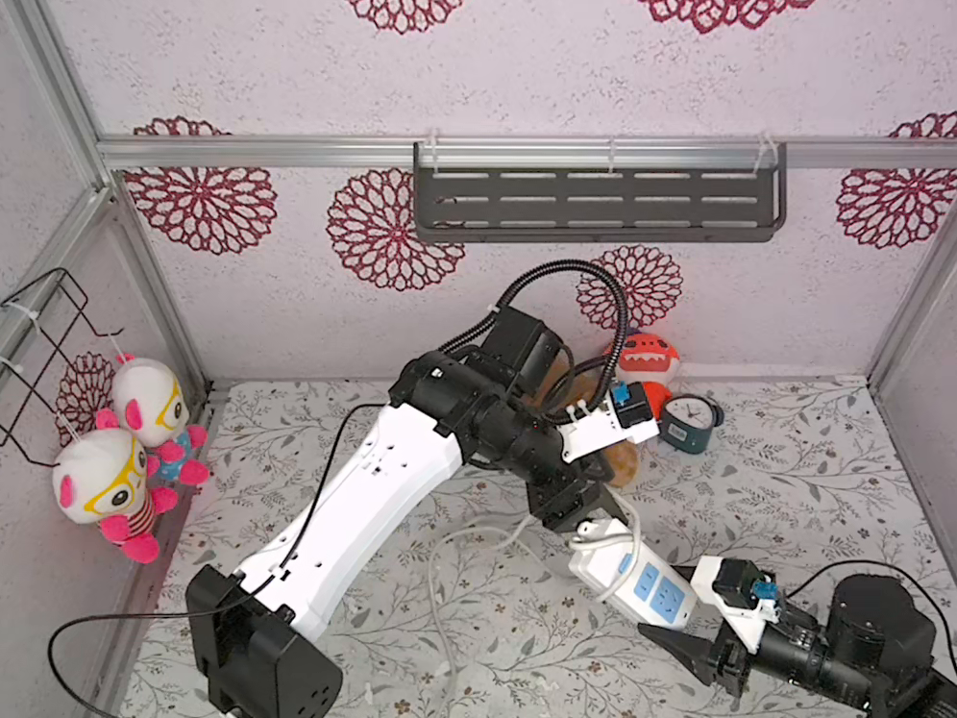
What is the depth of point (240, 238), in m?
1.063
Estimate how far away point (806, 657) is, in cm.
59.1
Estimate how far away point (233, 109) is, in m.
0.916
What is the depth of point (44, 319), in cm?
81.8
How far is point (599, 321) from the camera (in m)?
1.206
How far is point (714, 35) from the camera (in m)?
0.857
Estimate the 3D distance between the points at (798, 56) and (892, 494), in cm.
63.2
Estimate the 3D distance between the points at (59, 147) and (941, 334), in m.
1.286
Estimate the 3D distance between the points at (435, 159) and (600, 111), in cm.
22.2
